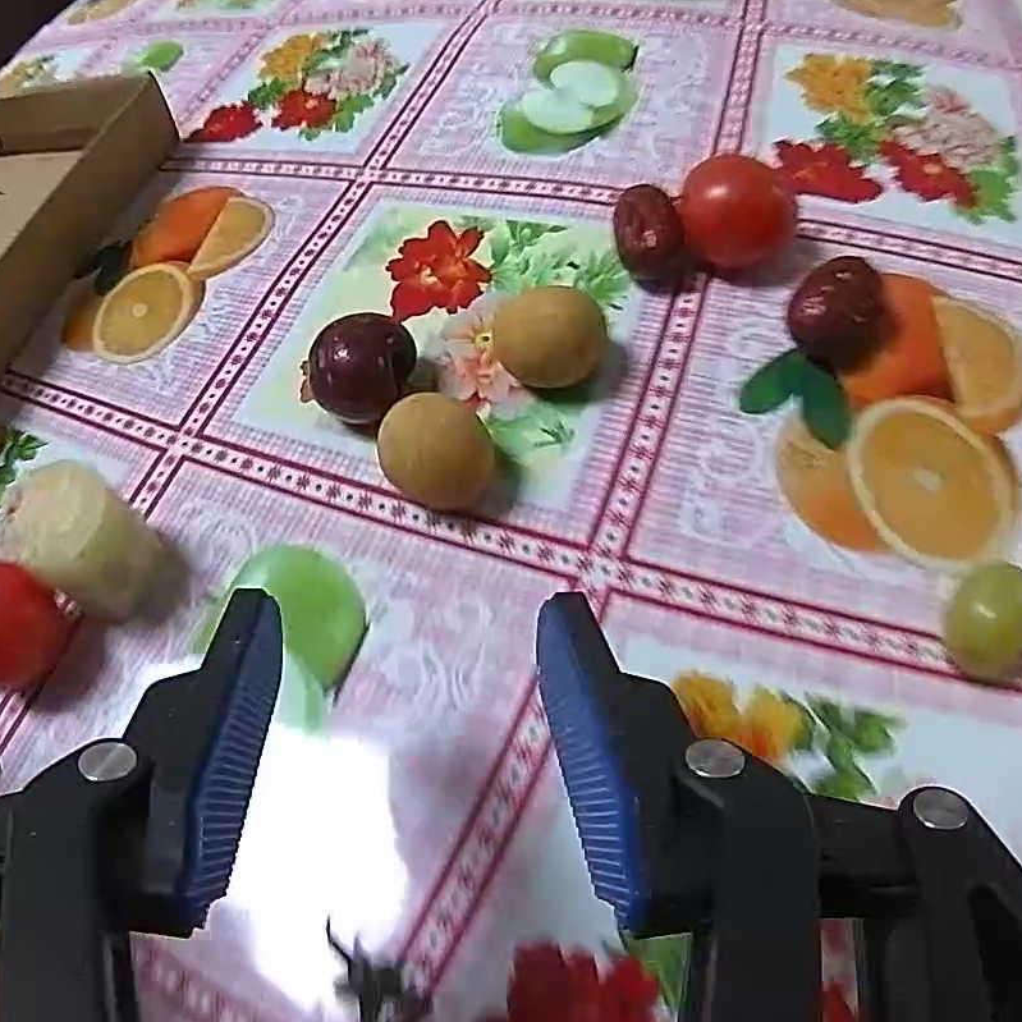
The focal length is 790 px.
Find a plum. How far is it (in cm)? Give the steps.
Location: (360, 365)
Edge pixels: (326, 412), (396, 319)
Span in the image = √((396 − 326)² + (412 − 319)²) = 116 px
Real span ≈ 2.9 cm
Depth = focal length × real span ÷ span in the image = 790 × 2.9 ÷ 116 = 19.8 cm
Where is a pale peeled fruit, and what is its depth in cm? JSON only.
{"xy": [83, 537], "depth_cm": 16.9}
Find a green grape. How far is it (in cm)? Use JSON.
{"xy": [988, 617], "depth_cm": 11.7}
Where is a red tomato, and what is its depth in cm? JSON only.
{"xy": [9, 622], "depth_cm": 16.8}
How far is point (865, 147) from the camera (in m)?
0.223
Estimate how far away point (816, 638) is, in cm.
14.2
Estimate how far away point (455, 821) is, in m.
0.140
